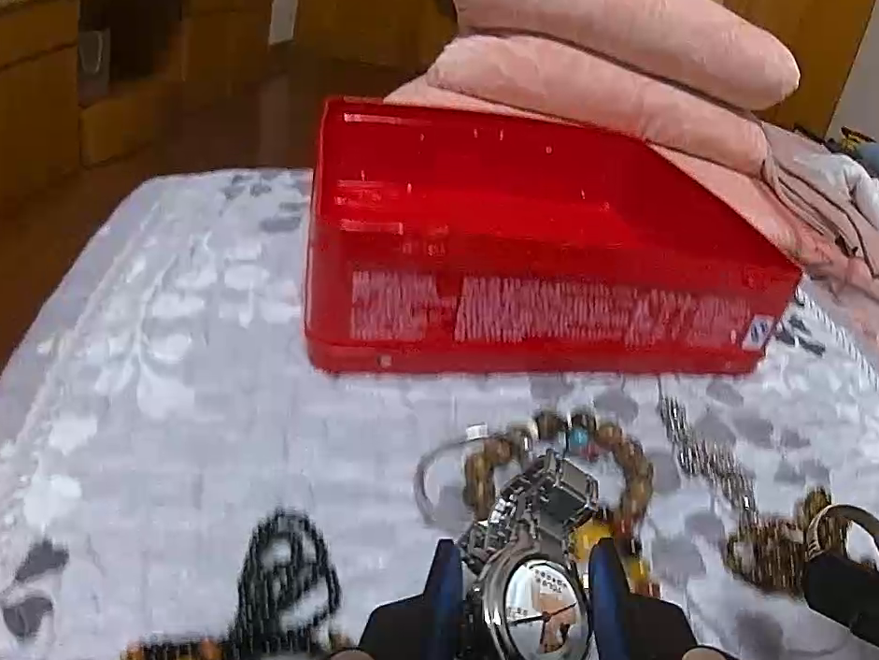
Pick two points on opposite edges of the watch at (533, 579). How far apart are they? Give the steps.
Real size ≈ 2.3 cm
Edges: (469, 577), (584, 582)
Size in the image = sqrt((584 - 469)^2 + (582 - 577)^2) = 115 px
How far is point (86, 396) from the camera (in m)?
0.183
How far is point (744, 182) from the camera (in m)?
0.926
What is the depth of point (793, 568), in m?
0.205
